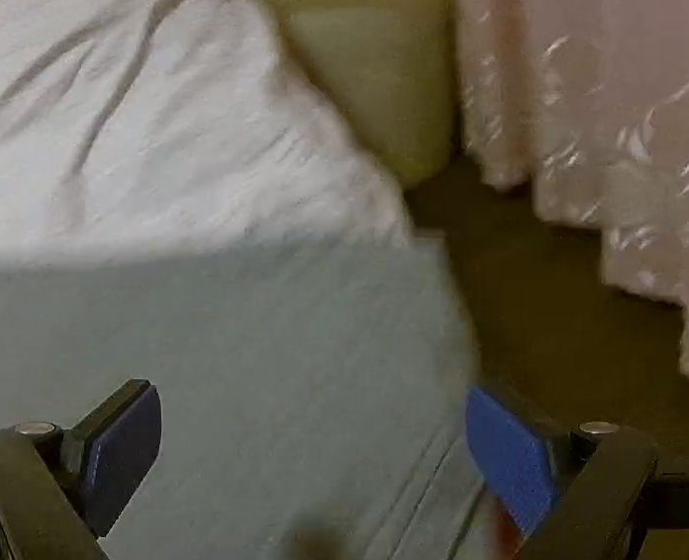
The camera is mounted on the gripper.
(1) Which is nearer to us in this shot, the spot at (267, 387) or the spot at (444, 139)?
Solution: the spot at (267, 387)
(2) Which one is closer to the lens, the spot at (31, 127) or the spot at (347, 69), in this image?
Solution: the spot at (31, 127)
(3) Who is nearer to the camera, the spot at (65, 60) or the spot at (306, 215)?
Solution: the spot at (306, 215)
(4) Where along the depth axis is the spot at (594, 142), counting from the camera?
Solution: about 1217 mm
